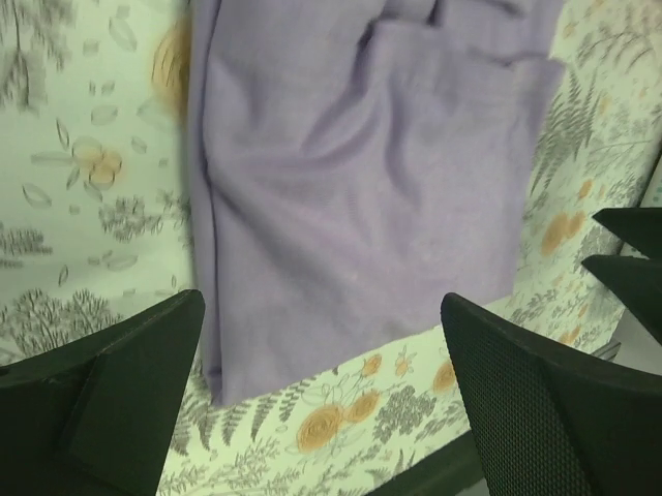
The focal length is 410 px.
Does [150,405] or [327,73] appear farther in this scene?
[327,73]

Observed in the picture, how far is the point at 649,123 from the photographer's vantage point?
0.429m

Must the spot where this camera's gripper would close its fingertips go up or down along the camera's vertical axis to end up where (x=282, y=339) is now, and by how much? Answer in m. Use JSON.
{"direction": "down", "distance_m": 0.027}

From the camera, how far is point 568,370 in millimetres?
77

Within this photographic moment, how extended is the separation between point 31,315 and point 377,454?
29.8 cm

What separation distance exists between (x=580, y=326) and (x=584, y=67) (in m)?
0.386

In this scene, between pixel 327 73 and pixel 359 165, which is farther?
pixel 359 165

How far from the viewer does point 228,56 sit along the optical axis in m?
0.148

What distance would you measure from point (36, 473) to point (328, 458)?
27.6cm

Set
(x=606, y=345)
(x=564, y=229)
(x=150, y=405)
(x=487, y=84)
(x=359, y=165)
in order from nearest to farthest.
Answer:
(x=150, y=405) → (x=359, y=165) → (x=487, y=84) → (x=564, y=229) → (x=606, y=345)

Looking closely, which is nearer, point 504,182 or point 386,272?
point 386,272

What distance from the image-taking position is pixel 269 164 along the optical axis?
171 mm

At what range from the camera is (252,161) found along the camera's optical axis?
16.6cm

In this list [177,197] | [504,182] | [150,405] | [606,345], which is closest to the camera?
[150,405]

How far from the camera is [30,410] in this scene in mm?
64

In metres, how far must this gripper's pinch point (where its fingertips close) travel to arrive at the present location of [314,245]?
0.052

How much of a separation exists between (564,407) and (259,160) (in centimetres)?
13.5

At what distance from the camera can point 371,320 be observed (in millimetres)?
237

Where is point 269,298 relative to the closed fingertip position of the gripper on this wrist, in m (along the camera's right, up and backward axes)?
(-0.025, -0.004, -0.048)

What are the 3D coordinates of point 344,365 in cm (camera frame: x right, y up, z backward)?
(1.5, -7.7, -27.7)

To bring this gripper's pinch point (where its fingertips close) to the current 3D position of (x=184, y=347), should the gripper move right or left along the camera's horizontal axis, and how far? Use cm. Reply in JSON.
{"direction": "left", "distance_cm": 4.4}

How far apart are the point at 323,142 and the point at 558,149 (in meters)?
0.249

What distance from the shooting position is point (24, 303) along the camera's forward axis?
5.84 inches

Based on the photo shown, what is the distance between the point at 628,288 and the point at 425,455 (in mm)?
255

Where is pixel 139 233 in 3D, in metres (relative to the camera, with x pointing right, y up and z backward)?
(-0.074, 0.008, -0.163)

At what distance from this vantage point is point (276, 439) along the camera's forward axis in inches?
10.42

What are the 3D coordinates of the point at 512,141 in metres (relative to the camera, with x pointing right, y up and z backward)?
(0.130, 0.076, -0.275)
